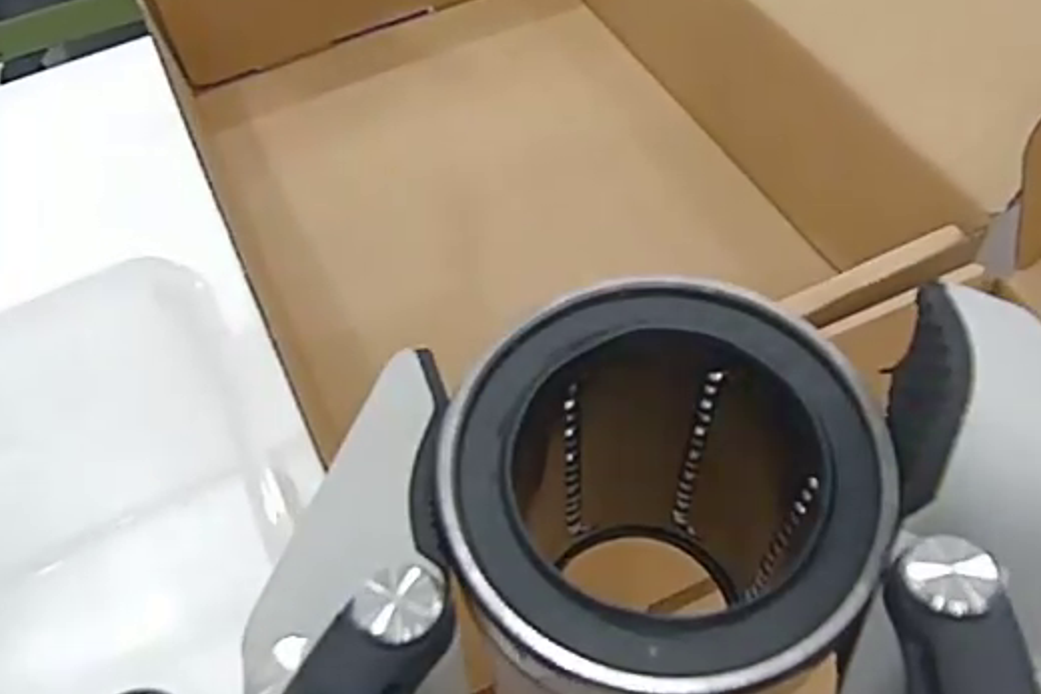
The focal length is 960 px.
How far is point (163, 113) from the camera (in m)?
0.468
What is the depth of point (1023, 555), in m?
0.091
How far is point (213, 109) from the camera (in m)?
0.460
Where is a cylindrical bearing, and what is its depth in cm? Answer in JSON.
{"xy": [683, 423], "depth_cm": 12.3}
